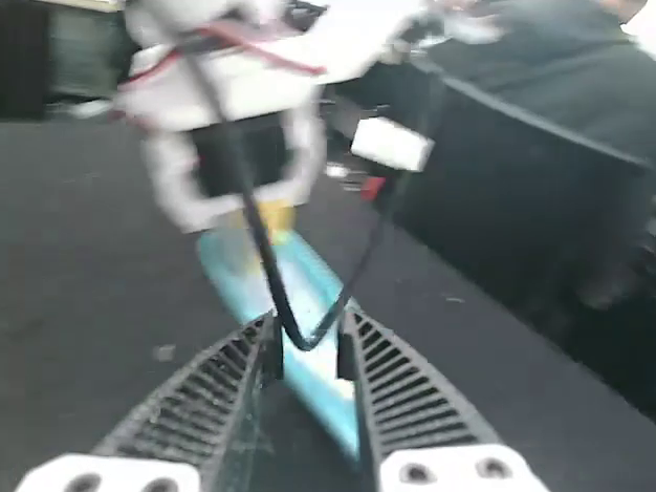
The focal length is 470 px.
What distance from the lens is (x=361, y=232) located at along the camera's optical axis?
20.70 inches

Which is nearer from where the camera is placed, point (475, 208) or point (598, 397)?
point (598, 397)

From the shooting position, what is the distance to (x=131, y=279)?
1.215ft

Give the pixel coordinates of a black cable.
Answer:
[254, 225]

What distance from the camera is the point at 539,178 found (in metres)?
0.697

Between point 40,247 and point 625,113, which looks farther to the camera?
point 625,113

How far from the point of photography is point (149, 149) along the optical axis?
534mm

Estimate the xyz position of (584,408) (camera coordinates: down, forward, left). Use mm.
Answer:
(139, 403, -220)

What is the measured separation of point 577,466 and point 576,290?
1.511 ft

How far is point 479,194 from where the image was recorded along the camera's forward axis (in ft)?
2.503

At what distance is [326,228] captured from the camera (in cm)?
51.3

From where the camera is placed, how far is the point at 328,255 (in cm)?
47.3

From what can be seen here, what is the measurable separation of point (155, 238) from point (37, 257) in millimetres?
89

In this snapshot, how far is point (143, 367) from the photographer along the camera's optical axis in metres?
0.311

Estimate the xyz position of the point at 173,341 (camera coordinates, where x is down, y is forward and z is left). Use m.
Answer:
(0.067, 0.335, 0.109)

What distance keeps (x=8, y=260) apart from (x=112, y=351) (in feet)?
0.376

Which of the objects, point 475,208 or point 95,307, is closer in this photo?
point 95,307
